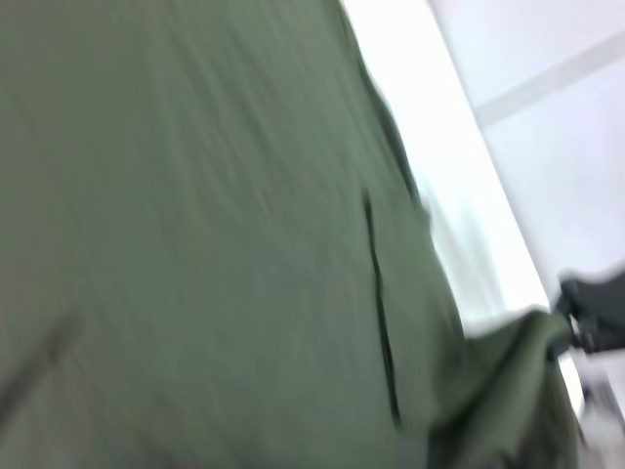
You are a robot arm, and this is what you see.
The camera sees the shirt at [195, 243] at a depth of 13 inches.
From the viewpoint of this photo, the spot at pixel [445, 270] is 24 inches away.
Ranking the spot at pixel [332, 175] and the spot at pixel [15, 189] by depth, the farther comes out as the spot at pixel [332, 175].
